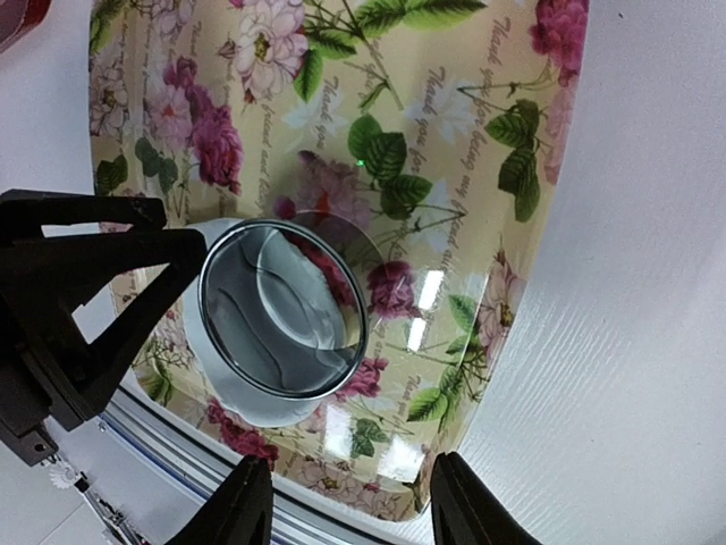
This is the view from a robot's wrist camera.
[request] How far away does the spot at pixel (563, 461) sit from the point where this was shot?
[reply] 14.6 cm
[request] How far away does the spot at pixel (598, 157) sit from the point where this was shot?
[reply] 10.0 cm
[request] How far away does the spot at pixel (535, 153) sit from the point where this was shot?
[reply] 10.1 cm
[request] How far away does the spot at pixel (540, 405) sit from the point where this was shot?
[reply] 14.0 cm
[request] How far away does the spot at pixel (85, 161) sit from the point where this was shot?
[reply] 20.0 cm
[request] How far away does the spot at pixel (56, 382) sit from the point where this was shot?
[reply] 9.7 cm
